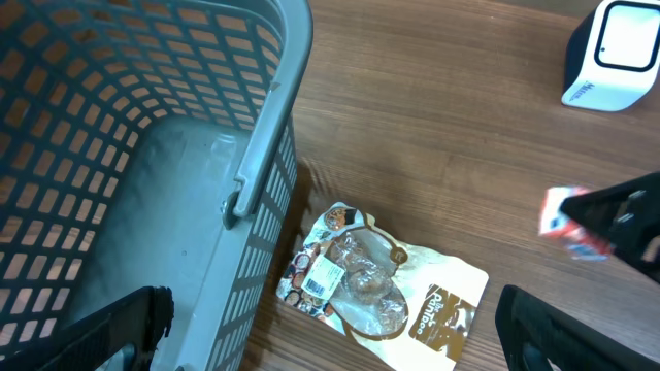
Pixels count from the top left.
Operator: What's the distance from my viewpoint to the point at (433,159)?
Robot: ~47.7 cm.
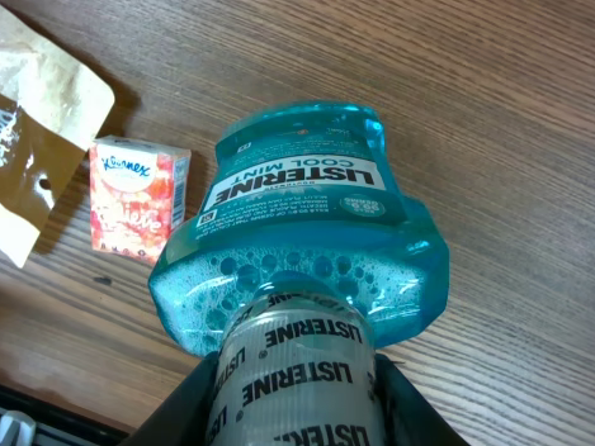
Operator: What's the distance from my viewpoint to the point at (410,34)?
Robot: ~22.3 cm.
